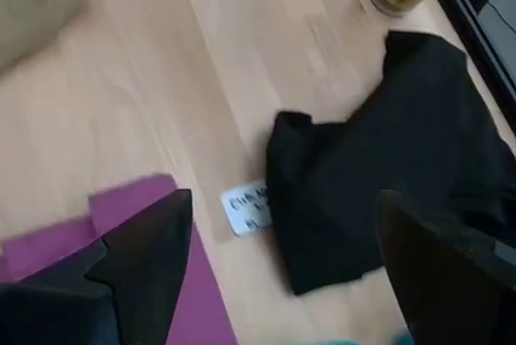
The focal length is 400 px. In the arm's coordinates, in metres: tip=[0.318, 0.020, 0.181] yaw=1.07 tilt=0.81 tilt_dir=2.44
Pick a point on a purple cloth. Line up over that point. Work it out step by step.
Purple cloth: pixel (197, 311)
Spot straight below the gripper: (210, 271)
Gap right in the image ≈ -0.008 m
Gap up in the image ≈ -0.025 m
Image right, in the arm's axes = (cos(yaw), sin(yaw)) = (cos(1.07), sin(1.07)) = (0.480, 0.877)
Image up, in the arm's axes = (-sin(yaw), cos(yaw)) = (-0.877, 0.480)
Move = gap right × image right + gap up × image up = -0.008 × (0.480, 0.877) + (-0.025) × (-0.877, 0.480) = (0.018, -0.019) m
Goal = tip + move = (0.318, 0.020) + (0.018, -0.019) = (0.336, 0.001) m
Length of the move = √(0.018² + (-0.019)²) = 0.026 m
Lined up before moving (within 0.02 m)? 0.026 ≥ 0.02, so no
